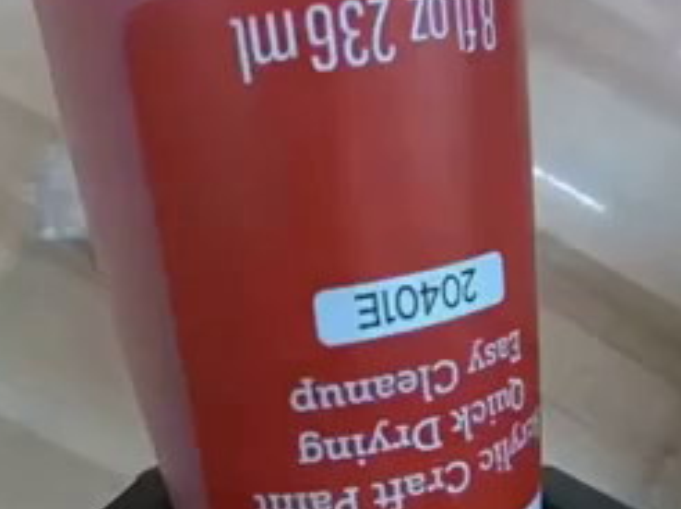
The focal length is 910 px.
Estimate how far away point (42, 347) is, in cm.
18.2
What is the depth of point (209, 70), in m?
0.07
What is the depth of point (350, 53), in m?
0.07
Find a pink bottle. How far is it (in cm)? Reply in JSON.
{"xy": [278, 12], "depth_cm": 6.8}
